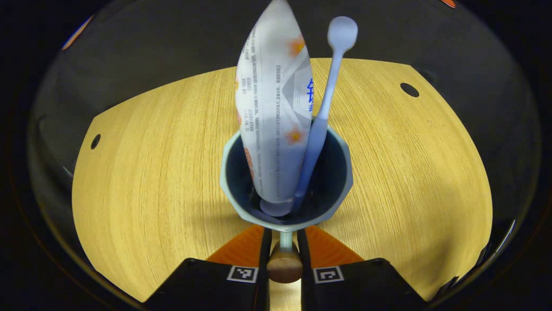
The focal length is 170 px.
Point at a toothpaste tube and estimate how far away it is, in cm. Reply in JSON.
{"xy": [273, 83], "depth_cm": 6.6}
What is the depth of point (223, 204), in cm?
21.2
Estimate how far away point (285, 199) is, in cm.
11.3
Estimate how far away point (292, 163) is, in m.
0.094
